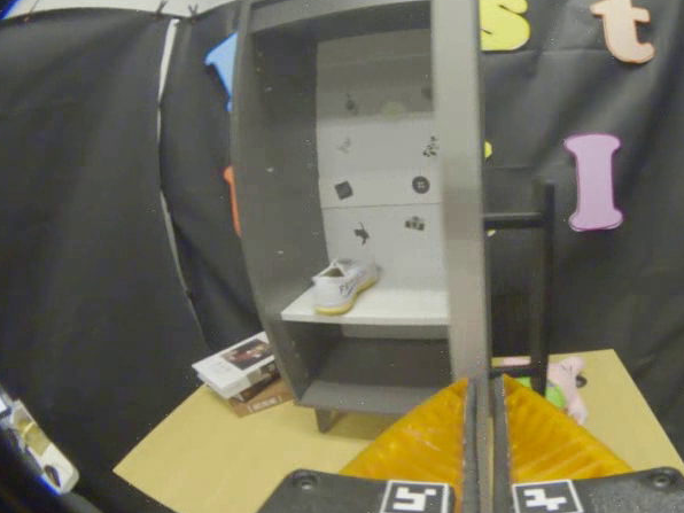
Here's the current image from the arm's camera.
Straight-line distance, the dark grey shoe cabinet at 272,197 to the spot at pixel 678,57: 106 centimetres.
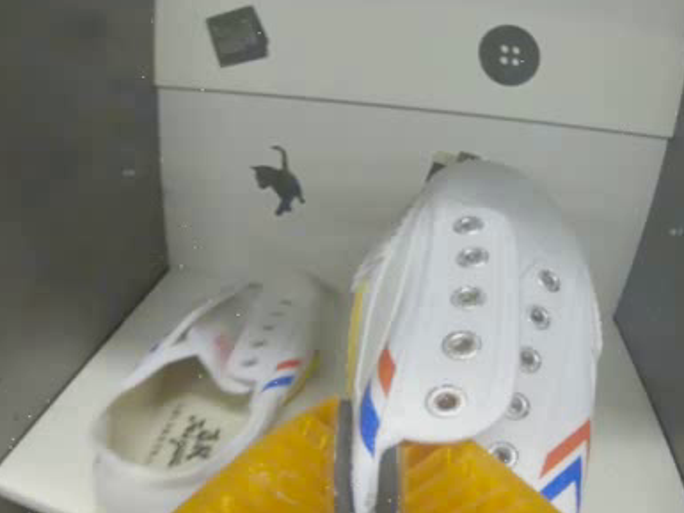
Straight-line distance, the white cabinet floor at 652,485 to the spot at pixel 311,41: 36 centimetres.
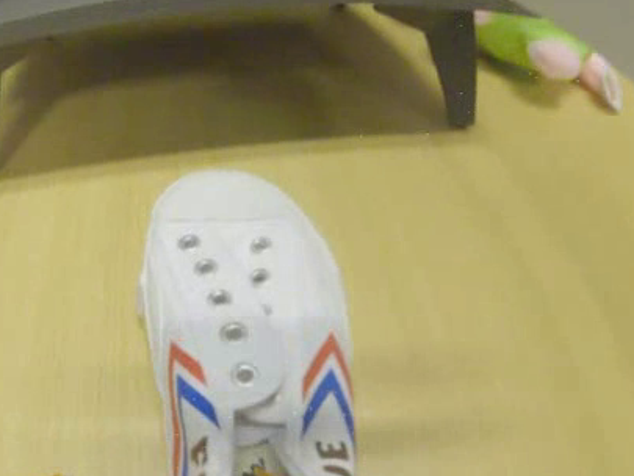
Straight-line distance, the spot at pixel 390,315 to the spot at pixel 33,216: 21 centimetres.
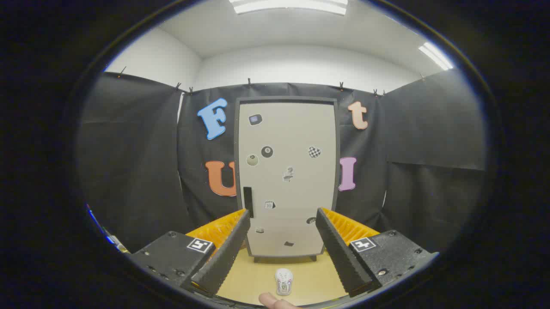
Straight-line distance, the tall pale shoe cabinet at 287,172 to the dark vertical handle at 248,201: 20 centimetres.
